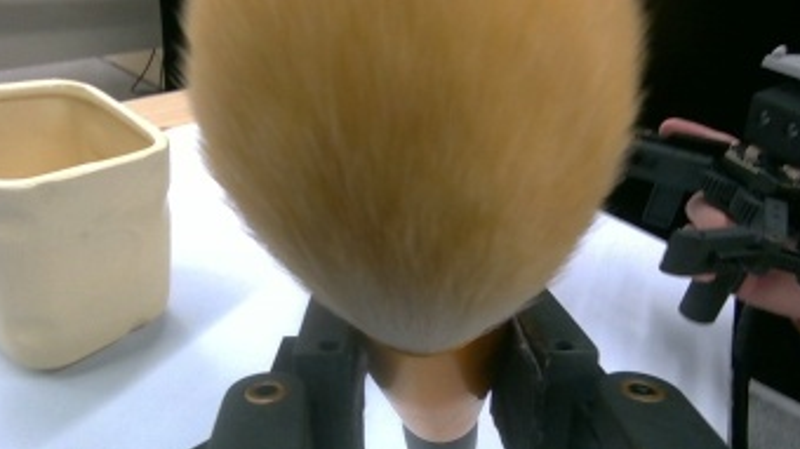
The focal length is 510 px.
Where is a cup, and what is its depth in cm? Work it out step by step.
Location: (34, 158)
Edges: (11, 82), (103, 344)
Size in the image = √((103 − 11)² + (344 − 82)²) = 278 px
Physical size ≈ 12.8 cm
Depth = focal length × physical size ÷ size in the image = 510 × 12.8 ÷ 278 = 23.5 cm
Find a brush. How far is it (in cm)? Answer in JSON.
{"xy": [415, 118], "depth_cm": 4.6}
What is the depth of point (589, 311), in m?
0.40
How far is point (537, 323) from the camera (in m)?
0.08
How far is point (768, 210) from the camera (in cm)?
25.6
